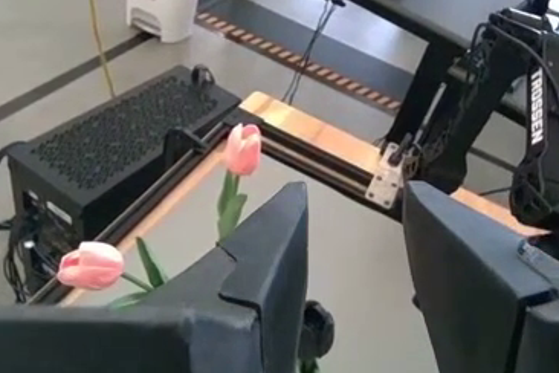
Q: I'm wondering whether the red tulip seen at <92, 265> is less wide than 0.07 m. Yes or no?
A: yes
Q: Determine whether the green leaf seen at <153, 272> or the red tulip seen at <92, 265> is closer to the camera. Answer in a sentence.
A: When the green leaf seen at <153, 272> and the red tulip seen at <92, 265> are compared by distance to the camera, the closer is the red tulip.
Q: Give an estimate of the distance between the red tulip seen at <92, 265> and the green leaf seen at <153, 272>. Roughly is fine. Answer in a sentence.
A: Between the red tulip seen at <92, 265> and the green leaf seen at <153, 272>, the distance is 0.08 m.
